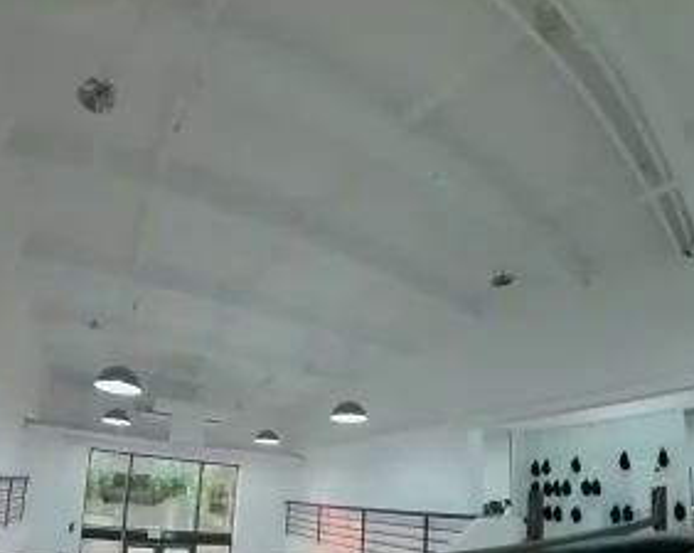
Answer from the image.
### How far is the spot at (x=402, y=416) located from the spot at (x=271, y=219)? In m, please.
about 3.540 metres

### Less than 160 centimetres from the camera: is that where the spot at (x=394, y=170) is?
no

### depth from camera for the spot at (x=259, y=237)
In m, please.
about 3.758 metres

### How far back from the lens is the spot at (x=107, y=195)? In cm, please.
about 310.4 centimetres

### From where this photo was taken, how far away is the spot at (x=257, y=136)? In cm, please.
about 288.1 centimetres

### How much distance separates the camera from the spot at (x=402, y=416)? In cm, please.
about 532.7 centimetres

